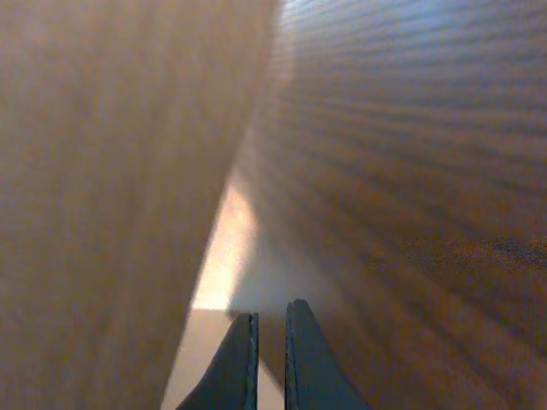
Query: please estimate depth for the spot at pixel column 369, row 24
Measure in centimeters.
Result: around 17cm
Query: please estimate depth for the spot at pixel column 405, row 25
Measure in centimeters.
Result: around 15cm
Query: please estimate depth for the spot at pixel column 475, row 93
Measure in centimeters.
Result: around 12cm
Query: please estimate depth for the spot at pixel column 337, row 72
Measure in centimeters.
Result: around 19cm
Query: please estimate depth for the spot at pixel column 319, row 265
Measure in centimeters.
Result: around 18cm
